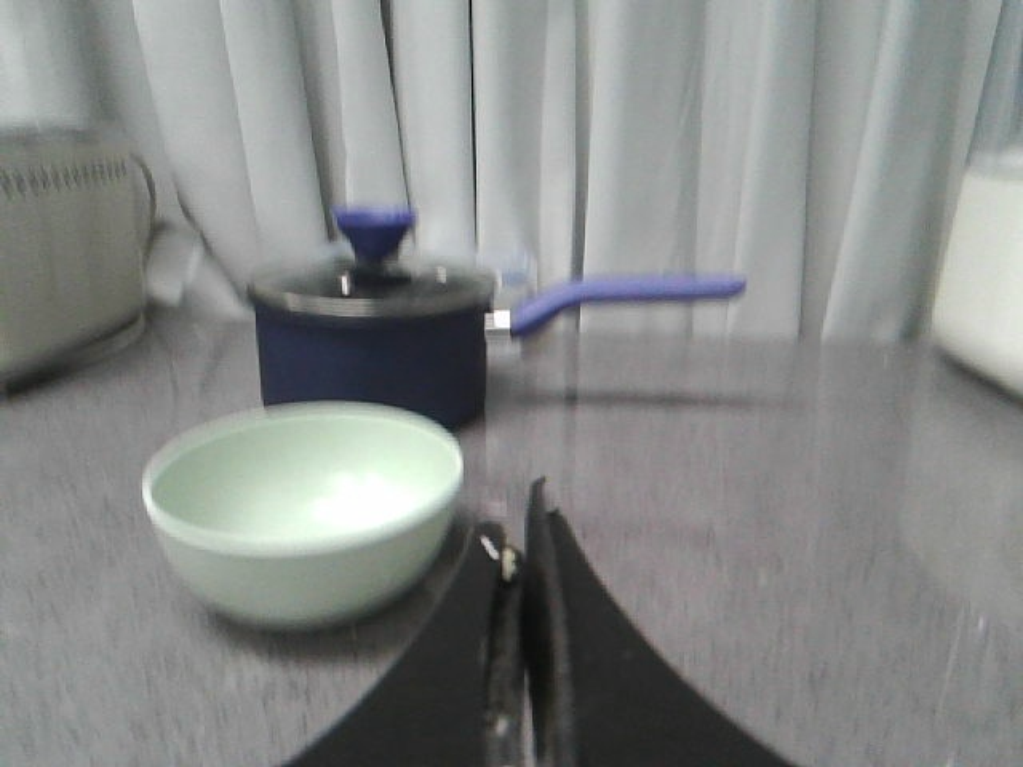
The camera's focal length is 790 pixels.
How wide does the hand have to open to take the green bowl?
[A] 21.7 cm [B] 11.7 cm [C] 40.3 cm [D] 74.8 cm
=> [B] 11.7 cm
